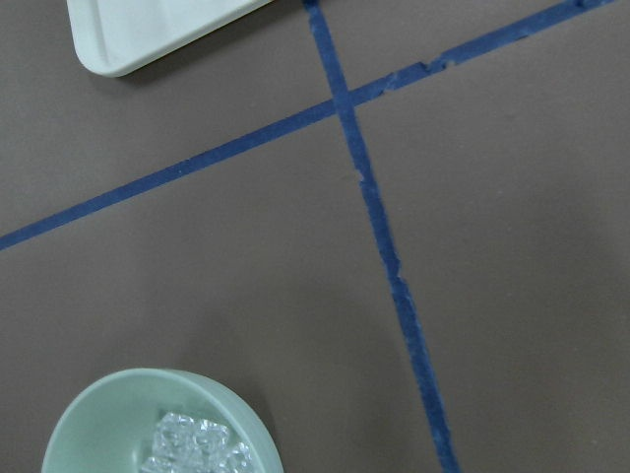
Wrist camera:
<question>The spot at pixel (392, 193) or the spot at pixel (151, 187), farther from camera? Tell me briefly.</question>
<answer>I think the spot at pixel (151, 187).</answer>
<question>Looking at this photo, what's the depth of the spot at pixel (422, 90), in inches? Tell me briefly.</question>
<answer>The camera is 9.8 in from the spot at pixel (422, 90).</answer>
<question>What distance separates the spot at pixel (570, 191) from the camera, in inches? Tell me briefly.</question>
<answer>Maybe 8.7 in.</answer>
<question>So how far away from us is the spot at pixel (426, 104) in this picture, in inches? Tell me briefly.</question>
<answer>9.7 in, roughly.</answer>
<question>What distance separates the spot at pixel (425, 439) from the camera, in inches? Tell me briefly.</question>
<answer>9.2 in from the camera.</answer>
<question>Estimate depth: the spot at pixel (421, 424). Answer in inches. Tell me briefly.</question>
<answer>Depth: 9.2 in.</answer>
